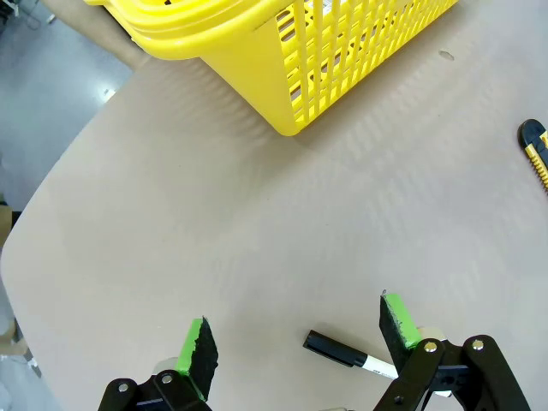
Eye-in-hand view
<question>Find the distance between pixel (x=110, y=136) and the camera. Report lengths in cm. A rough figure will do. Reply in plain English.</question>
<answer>The depth is 30 cm.</answer>
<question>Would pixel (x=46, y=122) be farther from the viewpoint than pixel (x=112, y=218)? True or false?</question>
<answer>True</answer>
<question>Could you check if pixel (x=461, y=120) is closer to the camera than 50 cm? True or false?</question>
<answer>True</answer>
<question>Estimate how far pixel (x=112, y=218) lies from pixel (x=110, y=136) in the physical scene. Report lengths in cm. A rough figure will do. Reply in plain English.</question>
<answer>My estimate is 9 cm.</answer>
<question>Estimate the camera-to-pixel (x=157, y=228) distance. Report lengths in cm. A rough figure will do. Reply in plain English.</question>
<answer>Estimated at 27 cm.</answer>
